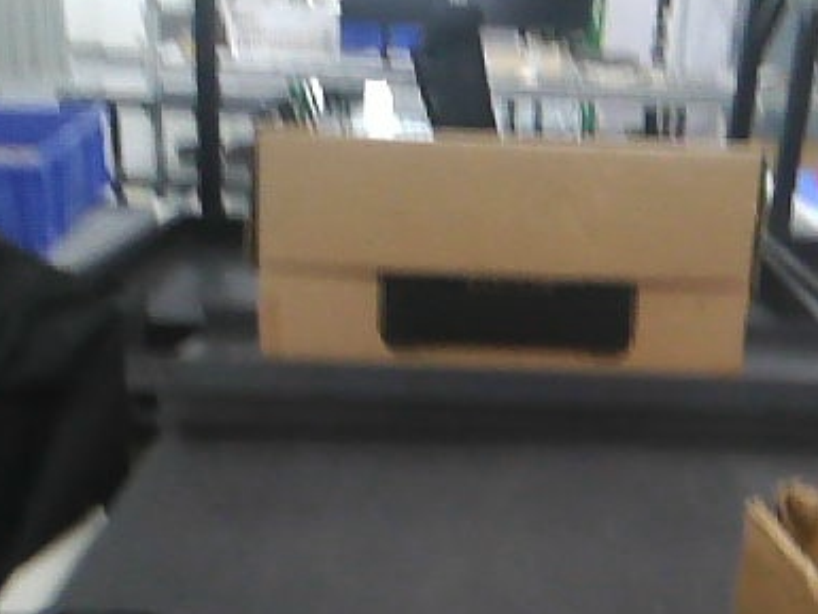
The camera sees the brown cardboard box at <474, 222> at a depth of ninety-three centimetres.
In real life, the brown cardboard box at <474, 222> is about forty-four centimetres long.
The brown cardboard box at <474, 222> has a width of twenty centimetres.
